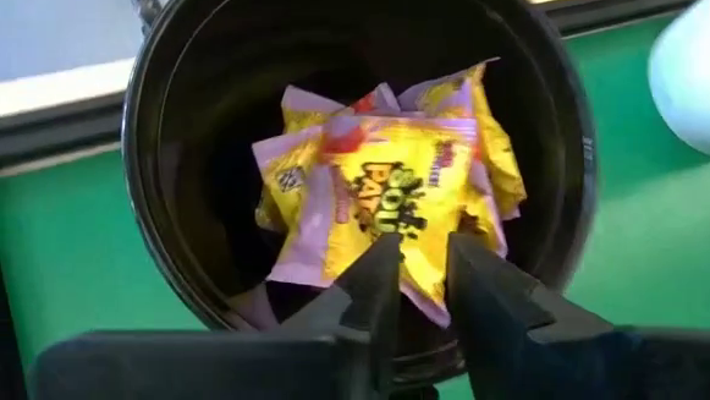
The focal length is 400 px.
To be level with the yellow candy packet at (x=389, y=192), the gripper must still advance 3.7 centimetres.
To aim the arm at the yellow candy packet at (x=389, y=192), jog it 1.1 centimetres to the left and 0.3 centimetres up.
